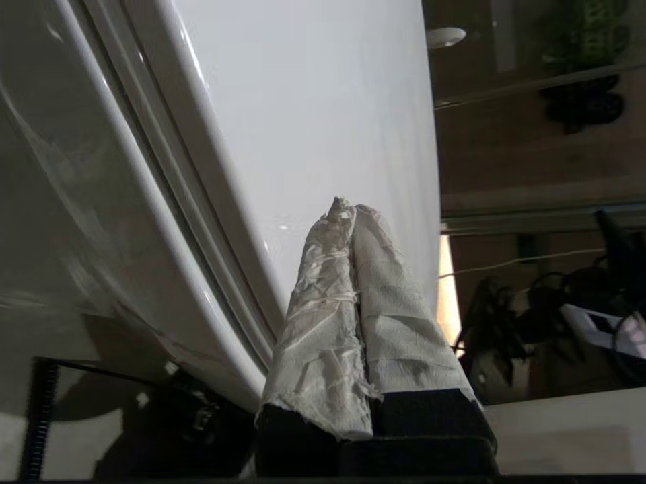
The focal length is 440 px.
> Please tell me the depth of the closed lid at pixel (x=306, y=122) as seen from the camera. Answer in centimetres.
Approx. 23.7 cm
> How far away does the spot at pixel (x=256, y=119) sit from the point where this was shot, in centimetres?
Approx. 19.8 cm
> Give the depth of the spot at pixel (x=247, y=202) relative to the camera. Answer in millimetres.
Approx. 192 mm
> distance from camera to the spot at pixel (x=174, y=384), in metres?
Approx. 0.574 m
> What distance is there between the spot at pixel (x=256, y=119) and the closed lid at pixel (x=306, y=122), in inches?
Approx. 1.8 in
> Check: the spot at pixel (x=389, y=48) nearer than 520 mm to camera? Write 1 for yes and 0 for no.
1
